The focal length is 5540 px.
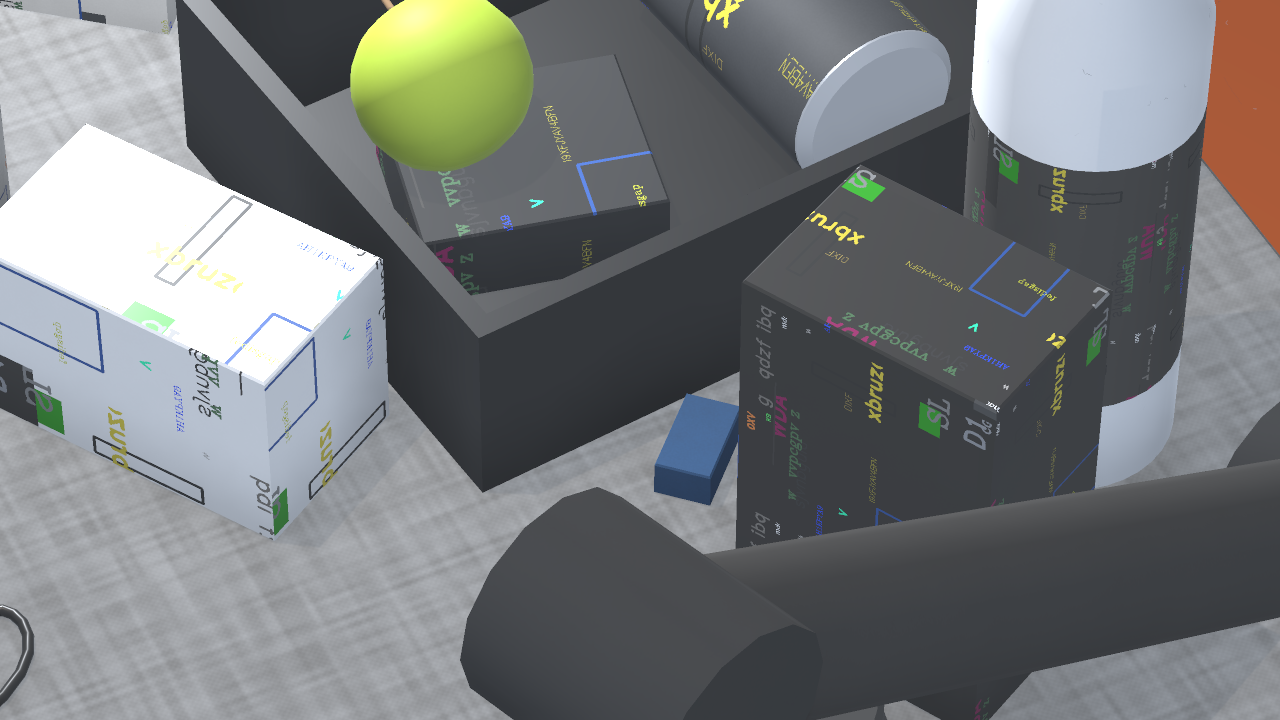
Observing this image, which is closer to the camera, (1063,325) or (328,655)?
(1063,325)

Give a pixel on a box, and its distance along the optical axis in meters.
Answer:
(542, 187), 1.921 meters

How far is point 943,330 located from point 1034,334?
0.028 metres

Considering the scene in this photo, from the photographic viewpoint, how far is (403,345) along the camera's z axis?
73.82 inches

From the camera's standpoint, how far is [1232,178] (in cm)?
319.5

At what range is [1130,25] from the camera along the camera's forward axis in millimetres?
1727

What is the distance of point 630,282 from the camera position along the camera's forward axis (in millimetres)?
1840

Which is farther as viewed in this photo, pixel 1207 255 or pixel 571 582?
pixel 1207 255

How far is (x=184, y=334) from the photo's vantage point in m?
1.811

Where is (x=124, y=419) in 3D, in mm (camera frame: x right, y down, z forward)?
(-172, 20, 1854)

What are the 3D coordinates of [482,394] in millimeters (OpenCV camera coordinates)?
(-52, 11, 1833)

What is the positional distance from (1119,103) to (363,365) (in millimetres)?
282

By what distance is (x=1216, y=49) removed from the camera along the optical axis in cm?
327.1

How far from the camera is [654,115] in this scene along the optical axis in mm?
1990

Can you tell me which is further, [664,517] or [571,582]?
[664,517]

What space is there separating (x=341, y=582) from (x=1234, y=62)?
1.514 m

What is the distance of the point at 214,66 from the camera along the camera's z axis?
6.314 feet
